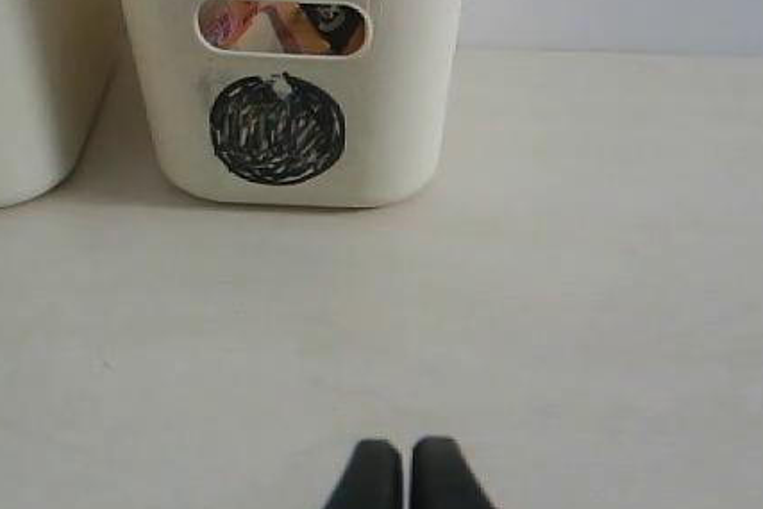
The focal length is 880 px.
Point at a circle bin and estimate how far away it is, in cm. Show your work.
Position in the image: (376, 115)
Edges: (131, 40), (456, 40)
Size in pixels = 456 - 131 = 325 px
Physical size ≈ 15.8 cm
Distance from the camera = focal length × physical size / size in pixels = 880 × 15.8 / 325 = 42.8 cm
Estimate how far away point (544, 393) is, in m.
0.37
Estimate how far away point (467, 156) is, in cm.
52.7
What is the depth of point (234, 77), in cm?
42.3
